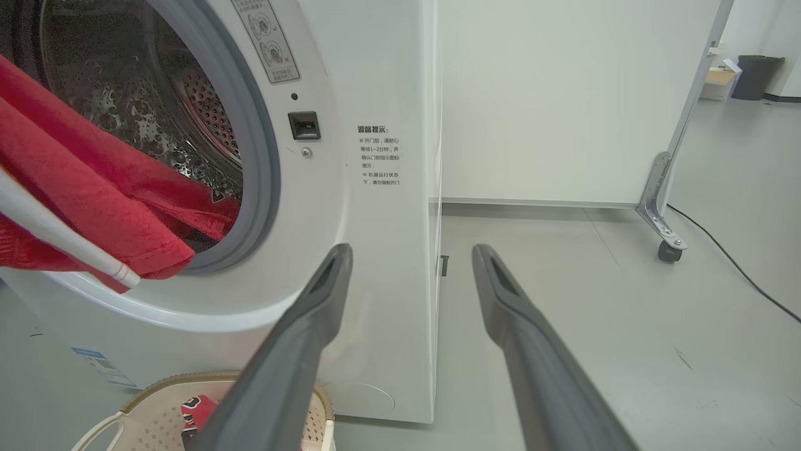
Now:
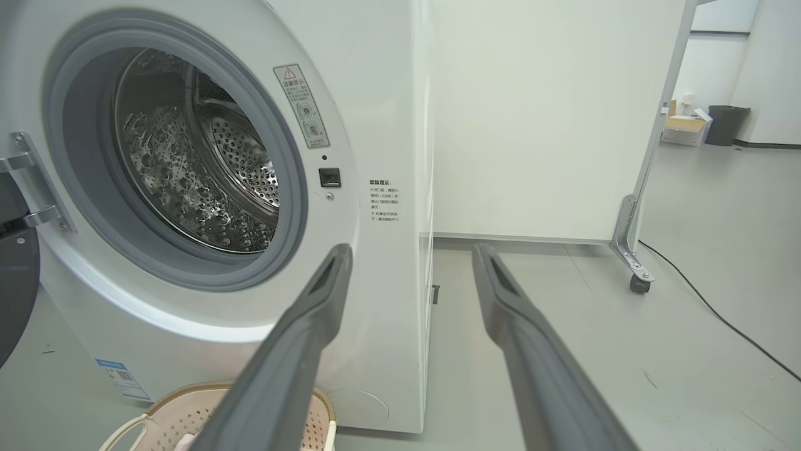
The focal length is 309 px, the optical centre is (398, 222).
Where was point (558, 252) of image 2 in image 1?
[577, 217]
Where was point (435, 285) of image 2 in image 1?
[444, 256]
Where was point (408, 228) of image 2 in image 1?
[413, 193]
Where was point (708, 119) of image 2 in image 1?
[738, 70]
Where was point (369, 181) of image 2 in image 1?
[357, 129]
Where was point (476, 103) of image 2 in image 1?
[491, 46]
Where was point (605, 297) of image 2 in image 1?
[630, 266]
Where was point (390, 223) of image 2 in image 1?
[389, 188]
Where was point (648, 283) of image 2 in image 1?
[680, 251]
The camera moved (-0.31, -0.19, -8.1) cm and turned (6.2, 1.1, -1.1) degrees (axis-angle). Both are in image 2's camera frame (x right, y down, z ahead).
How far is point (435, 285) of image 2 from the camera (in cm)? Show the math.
Match in image 1: (444, 256)
Lens distortion: small
Without the rotation = (444, 256) rotated by (-6.2, -1.1, 1.1) degrees = (438, 291)
Disparity in y = 291 - 285 = 6 px, too small to triangulate
Depth by eye ≈ 87.4 cm
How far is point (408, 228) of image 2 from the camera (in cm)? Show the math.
Match in image 1: (413, 193)
Lens distortion: small
Without the rotation = (413, 193) rotated by (-6.2, -1.1, 1.1) degrees = (407, 227)
Disparity in x = 407 - 408 = -1 px, too small to triangulate
Depth by eye ≈ 31.8 cm
